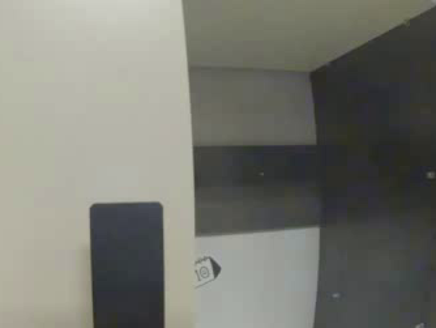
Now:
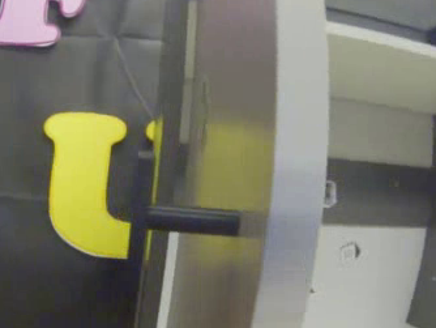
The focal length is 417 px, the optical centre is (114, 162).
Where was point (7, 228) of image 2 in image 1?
out of view
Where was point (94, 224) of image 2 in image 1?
out of view
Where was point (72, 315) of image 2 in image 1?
out of view
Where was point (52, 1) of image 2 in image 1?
out of view
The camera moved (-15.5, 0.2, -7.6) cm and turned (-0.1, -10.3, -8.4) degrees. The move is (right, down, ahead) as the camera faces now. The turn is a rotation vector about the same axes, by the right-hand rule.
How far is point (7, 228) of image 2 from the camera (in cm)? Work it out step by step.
Match in image 1: out of view, so can't triangulate
Depth ≈ 88.0 cm
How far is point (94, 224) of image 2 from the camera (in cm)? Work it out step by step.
Match in image 1: out of view, so can't triangulate
Depth ≈ 85.4 cm
